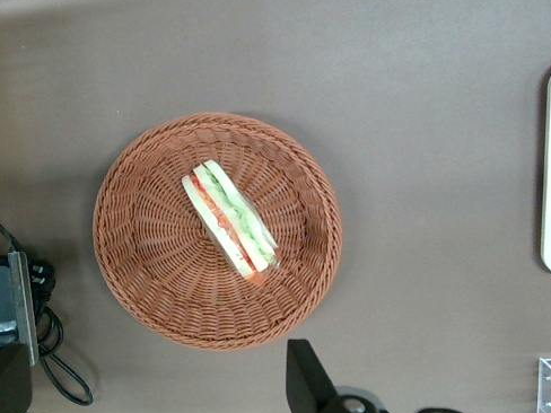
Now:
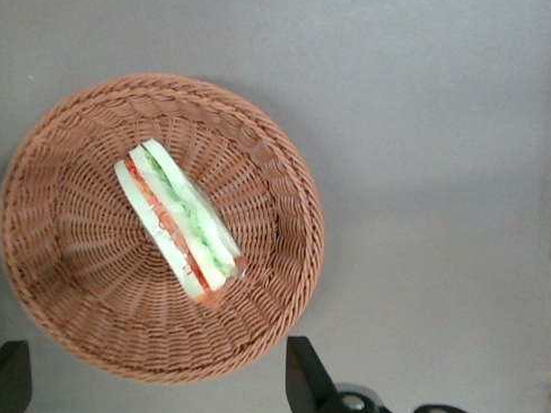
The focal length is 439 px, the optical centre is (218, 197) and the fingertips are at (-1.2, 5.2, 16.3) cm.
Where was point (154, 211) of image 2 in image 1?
[213, 214]
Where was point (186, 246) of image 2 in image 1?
[238, 239]
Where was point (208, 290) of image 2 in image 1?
[255, 271]
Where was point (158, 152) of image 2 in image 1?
[216, 170]
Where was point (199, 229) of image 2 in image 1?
[248, 227]
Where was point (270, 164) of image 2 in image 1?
[300, 179]
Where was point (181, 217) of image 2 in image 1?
[234, 218]
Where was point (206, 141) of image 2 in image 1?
[251, 161]
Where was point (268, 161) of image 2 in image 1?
[298, 177]
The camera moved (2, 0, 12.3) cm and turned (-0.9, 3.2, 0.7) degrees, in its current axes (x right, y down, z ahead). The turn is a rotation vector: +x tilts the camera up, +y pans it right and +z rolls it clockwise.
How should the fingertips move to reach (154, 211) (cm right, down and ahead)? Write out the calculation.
In image 1: (213, 214)
Lens distortion: small
Corrected for the turn = (213, 214) rotated by (0.9, -3.2, -0.7) degrees = (189, 207)
Disparity in x = 189 − 154 = 35 px
Pixels from centre = 189 − 218 = -29 px
Depth = (focal length × move right − pixels from centre × move ahead) ÷ disparity = (439 × 2 − (-29) × 12.3) ÷ 35 = (878 − (-356.7)) ÷ 35 = 1234.7 ÷ 35 = 35.3 cm
Right of the camera = (x − centre x) × depth ÷ focal length = (154 − 218) × 35.3 ÷ 439 = -5.1 cm
Down from the camera = (y − centre y) × depth ÷ focal length = (211 − 197) × 35.3 ÷ 439 = 1.1 cm
From the fingertips = (right, down, depth) − fingertips = (-5.1, 1.1, 35.3) − (-1.2, 5.2, 16.3) = (-3.9, -4.1, 19.0) cm
Would closing now pinch that exact spot? no
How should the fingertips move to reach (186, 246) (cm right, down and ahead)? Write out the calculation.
In image 1: (238, 239)
Lens distortion: small
Corrected for the turn = (238, 239) rotated by (0.9, -3.2, -0.7) degrees = (214, 232)
Disparity in x = 214 − 186 = 28 px
Pixels from centre = 214 − 218 = -4 px
Depth = (focal length × move right − pixels from centre × move ahead) ÷ disparity = (439 × 2 − (-4) × 12.3) ÷ 28 = (878 − (-49.2)) ÷ 28 = 927.2 ÷ 28 = 33.1 cm
Right of the camera = (x − centre x) × depth ÷ focal length = (186 − 218) × 33.1 ÷ 439 = -2.4 cm
Down from the camera = (y − centre y) × depth ÷ focal length = (246 − 197) × 33.1 ÷ 439 = 3.7 cm
From the fingertips = (right, down, depth) − fingertips = (-2.4, 3.7, 33.1) − (-1.2, 5.2, 16.3) = (-1.2, -1.5, 16.8) cm
Would closing now pinch that exact spot? no
